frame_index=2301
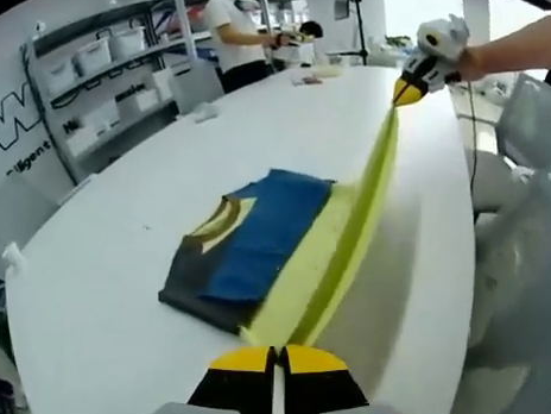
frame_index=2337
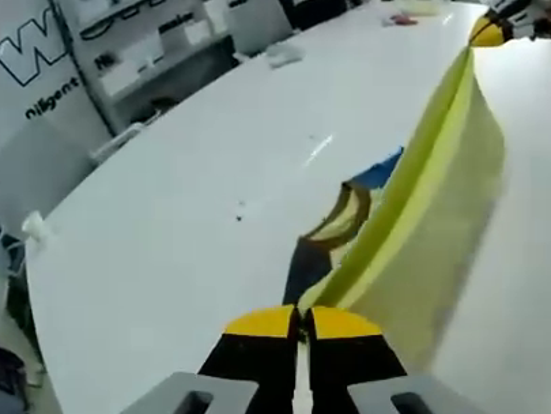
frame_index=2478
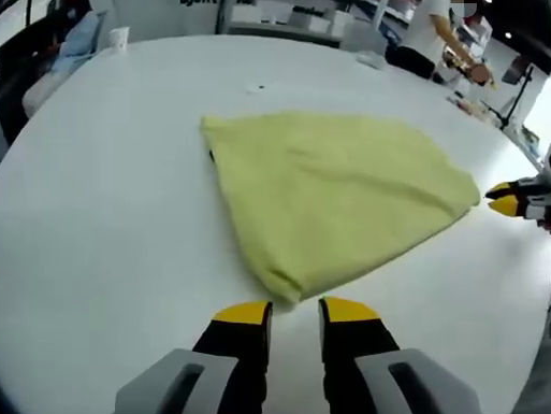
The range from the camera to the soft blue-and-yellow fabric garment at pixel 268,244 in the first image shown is 15.3 inches.
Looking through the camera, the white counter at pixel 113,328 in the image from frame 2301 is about 12.2 inches away.
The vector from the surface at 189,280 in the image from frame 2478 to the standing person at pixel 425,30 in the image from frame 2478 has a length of 64.6 inches.
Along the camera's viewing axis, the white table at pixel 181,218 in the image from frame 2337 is 20.0 inches out.
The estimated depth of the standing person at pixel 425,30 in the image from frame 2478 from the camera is 33.7 inches.
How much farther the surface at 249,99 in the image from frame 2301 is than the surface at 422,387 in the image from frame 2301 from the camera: 38.2 inches.
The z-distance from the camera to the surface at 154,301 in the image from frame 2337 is 15.7 inches.
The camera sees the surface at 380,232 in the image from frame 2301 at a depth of 14.8 inches.
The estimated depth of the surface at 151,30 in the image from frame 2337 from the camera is 81.1 inches.
